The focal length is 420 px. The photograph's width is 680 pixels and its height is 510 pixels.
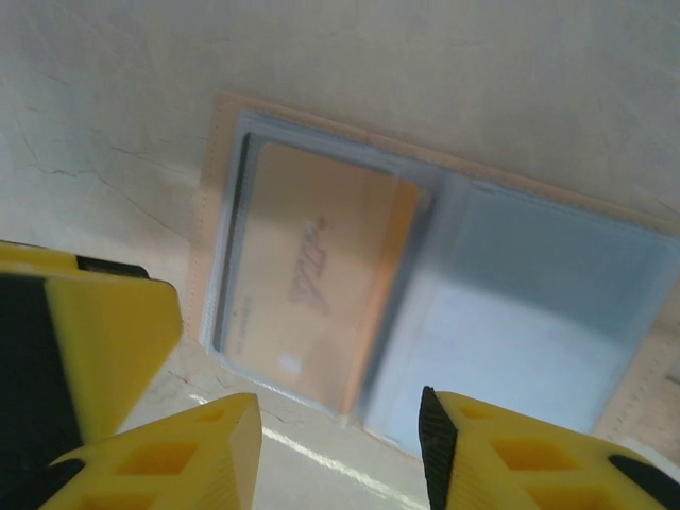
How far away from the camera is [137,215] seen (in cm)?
18.1

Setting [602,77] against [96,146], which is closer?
[602,77]

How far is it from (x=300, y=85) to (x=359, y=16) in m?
0.028

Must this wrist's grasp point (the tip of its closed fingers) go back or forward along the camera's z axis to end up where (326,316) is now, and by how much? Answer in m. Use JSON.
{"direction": "forward", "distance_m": 0.052}

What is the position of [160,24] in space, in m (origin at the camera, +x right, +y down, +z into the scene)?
(-0.065, -0.086, 0.154)

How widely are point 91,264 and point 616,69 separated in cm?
16.1

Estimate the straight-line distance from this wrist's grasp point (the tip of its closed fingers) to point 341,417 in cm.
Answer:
7.3

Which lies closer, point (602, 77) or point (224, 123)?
point (602, 77)

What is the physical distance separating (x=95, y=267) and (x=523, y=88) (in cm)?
13.9

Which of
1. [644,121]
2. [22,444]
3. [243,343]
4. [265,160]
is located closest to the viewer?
[22,444]

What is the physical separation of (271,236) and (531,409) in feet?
0.337

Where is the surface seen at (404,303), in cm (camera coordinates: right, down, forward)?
(2.2, 1.5, 13.4)

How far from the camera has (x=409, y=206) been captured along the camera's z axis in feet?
0.414

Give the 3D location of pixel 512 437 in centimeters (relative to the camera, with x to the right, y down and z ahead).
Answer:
(3.0, 3.1, 7.0)

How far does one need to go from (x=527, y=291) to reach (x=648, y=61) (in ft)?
0.216

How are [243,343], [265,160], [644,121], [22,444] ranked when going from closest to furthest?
[22,444] → [644,121] → [265,160] → [243,343]

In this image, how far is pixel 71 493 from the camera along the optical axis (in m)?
0.056

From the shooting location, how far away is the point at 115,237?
18.9 cm

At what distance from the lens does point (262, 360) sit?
161 mm

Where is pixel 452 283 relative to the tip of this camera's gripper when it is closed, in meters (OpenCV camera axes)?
(0.034, -0.027, 0.035)

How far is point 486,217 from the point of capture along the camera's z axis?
0.395 feet

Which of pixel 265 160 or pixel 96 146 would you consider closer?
pixel 265 160

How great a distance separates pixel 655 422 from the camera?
122 millimetres

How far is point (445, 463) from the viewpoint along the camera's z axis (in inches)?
2.90

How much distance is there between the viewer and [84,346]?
0.079 metres

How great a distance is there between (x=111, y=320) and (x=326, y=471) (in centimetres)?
12.4

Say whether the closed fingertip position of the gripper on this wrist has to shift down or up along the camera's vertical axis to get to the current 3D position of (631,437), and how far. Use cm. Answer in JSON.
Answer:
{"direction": "down", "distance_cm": 2.0}
